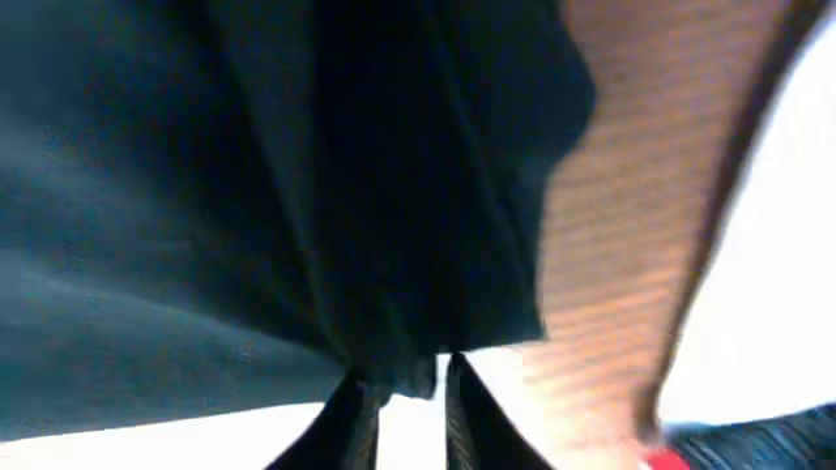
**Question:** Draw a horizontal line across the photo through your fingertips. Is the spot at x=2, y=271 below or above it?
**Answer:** above

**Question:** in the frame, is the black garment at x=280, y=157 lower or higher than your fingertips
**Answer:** higher

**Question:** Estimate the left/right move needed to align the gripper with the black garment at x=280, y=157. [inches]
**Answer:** 1.0 in to the left

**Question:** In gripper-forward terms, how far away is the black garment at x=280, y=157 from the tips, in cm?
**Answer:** 0.6 cm

